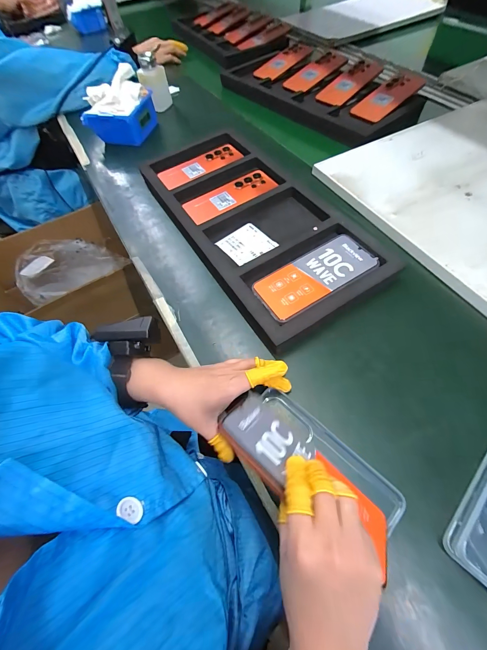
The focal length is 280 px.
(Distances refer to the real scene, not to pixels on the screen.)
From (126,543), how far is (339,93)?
0.933m

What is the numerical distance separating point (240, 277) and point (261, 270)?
0.109ft

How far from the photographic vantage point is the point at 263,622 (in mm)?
358

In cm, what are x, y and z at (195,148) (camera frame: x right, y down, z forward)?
(-9.9, -36.7, 58.4)

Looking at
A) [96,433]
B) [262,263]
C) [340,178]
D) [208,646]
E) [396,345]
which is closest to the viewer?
[208,646]

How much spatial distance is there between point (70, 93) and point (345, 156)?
72.6 centimetres

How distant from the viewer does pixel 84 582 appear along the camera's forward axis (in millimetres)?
170

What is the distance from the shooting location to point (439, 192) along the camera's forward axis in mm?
471

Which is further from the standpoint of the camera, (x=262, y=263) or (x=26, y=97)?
(x=26, y=97)

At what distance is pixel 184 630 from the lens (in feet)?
0.557

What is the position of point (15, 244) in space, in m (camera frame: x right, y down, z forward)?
(-0.715, -0.252, 0.881)

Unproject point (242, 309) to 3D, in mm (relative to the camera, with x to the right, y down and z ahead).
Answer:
(-1, -21, 377)

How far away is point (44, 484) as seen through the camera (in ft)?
0.554

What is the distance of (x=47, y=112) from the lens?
0.737m

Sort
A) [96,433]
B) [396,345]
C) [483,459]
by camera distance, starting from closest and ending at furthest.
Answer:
[96,433]
[483,459]
[396,345]

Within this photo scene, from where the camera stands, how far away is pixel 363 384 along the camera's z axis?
0.343 m

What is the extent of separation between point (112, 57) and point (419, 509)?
1.159 m

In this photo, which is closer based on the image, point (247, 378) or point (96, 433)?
point (96, 433)

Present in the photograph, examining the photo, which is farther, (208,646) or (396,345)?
(396,345)

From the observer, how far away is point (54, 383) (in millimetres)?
224

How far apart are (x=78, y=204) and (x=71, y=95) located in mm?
313

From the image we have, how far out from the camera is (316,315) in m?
0.362

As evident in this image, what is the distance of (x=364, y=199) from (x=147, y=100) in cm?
53.1
